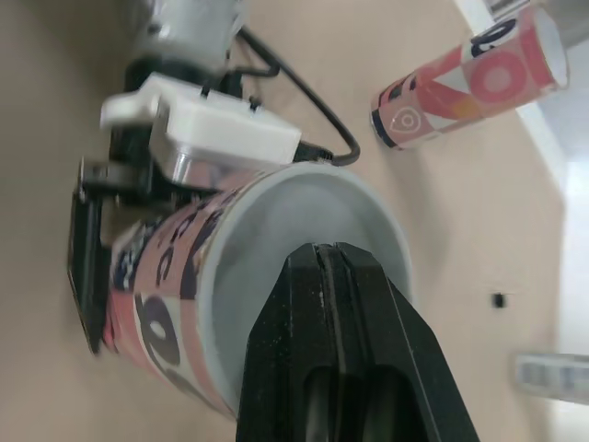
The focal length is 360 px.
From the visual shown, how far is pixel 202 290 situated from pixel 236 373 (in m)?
0.021

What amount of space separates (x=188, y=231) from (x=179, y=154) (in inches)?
1.30

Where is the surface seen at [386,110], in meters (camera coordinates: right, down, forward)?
(0.086, -0.106, 0.340)

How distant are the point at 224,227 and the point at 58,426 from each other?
15.2cm

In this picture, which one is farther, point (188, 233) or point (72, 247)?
point (72, 247)

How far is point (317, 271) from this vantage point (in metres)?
0.077

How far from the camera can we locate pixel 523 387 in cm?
42.9

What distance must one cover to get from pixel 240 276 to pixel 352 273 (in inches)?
1.40

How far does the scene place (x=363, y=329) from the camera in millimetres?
63

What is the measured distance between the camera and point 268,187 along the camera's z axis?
0.091m

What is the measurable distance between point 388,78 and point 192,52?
0.254 meters

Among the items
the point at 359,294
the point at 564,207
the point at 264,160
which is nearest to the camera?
the point at 359,294

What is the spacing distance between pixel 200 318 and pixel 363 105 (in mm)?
302

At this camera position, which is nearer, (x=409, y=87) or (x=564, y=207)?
(x=409, y=87)

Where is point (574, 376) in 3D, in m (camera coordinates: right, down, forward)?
(0.332, 0.183, 0.425)

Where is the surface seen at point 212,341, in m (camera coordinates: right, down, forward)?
(-0.018, 0.026, 0.078)

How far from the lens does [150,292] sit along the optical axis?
0.345 feet

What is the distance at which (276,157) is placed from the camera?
12.9cm

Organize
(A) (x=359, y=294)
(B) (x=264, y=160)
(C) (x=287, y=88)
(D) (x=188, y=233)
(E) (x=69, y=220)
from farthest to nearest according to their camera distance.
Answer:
1. (C) (x=287, y=88)
2. (E) (x=69, y=220)
3. (B) (x=264, y=160)
4. (D) (x=188, y=233)
5. (A) (x=359, y=294)

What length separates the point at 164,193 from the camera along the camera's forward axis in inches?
5.99

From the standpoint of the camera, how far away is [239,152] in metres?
0.122

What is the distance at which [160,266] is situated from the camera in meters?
0.100

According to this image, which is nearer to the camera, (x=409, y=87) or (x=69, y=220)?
(x=69, y=220)
